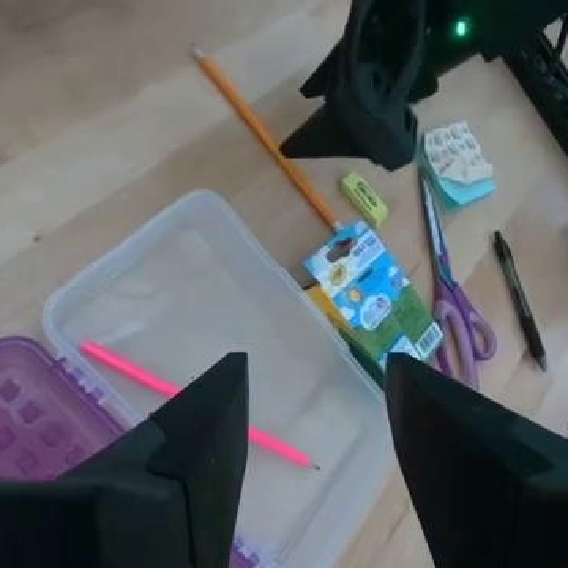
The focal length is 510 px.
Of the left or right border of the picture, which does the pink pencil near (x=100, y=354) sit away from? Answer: right
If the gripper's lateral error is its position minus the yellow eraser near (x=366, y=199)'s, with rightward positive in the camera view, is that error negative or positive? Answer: negative
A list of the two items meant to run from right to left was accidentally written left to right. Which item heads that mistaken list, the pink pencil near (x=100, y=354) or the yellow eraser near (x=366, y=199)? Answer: the pink pencil
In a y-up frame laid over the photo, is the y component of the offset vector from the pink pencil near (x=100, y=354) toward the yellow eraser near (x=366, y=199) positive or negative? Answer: positive
